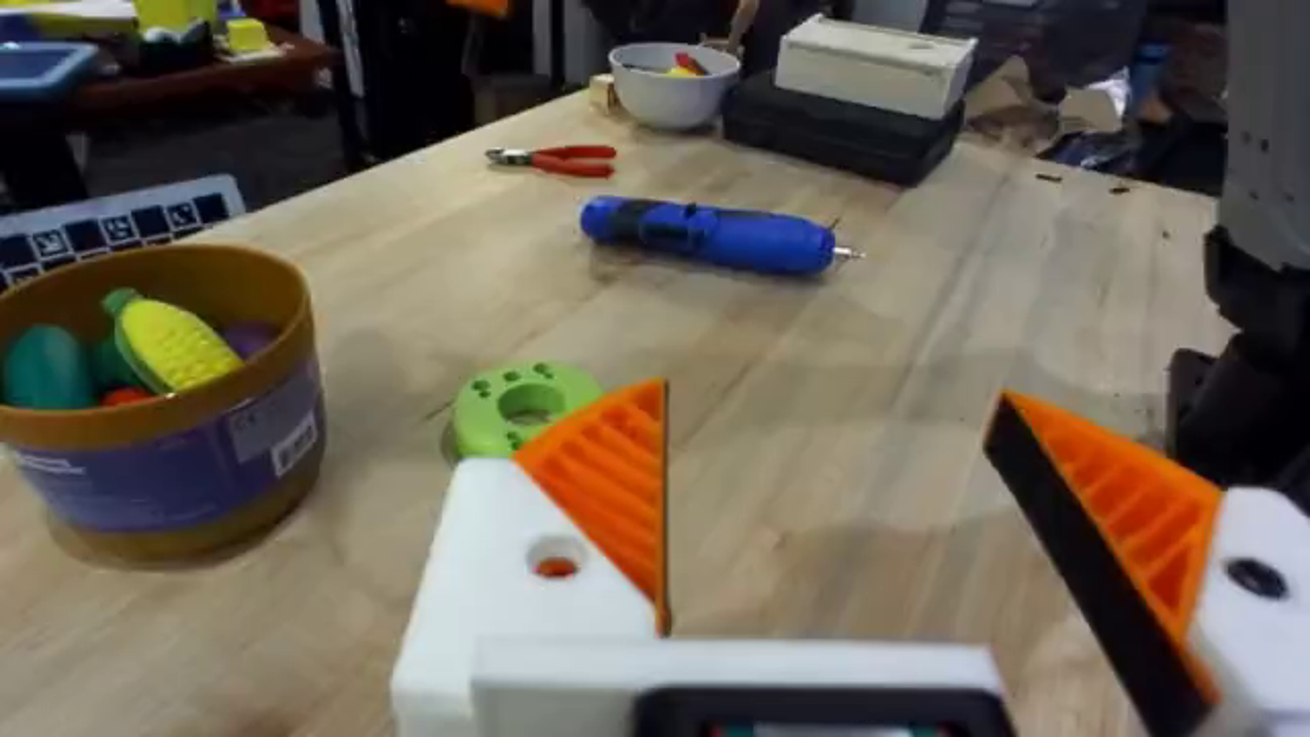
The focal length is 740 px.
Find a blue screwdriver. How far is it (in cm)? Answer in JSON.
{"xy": [739, 238], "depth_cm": 58.0}
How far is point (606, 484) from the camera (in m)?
0.159
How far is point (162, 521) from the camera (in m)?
0.318
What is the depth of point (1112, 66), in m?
1.611
